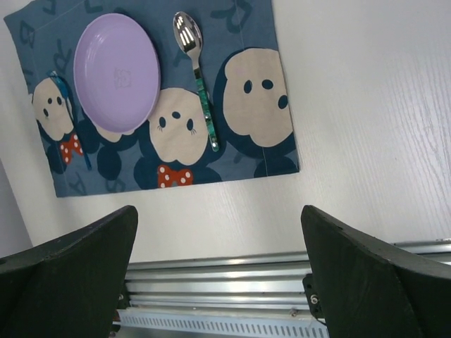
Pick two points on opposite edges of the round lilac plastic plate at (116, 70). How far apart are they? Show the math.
Physical span: about 20.0 cm
Edge pixels: (116, 13), (116, 132)
Apparent span = 132 - 13 = 119 px
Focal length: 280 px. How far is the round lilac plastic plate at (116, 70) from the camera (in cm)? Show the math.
Distance from the camera = focal length * physical span / apparent span = 280 * 20.0 / 119 = 47.1 cm
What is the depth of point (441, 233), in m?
0.339
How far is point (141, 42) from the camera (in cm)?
45.9
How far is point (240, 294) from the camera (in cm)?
49.1
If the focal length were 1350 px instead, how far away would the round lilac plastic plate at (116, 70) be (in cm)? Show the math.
Distance from the camera = focal length * physical span / apparent span = 1350 * 20.0 / 119 = 226.9 cm
